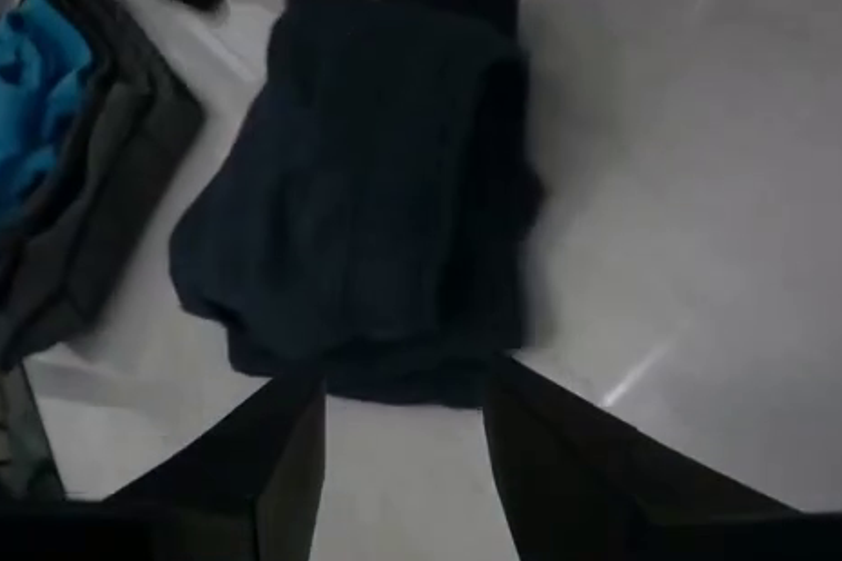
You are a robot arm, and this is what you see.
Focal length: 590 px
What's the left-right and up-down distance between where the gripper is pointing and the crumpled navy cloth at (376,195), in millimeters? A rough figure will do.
1 mm left, then 6 mm up
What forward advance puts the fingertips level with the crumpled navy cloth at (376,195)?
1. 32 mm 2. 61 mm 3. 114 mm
3
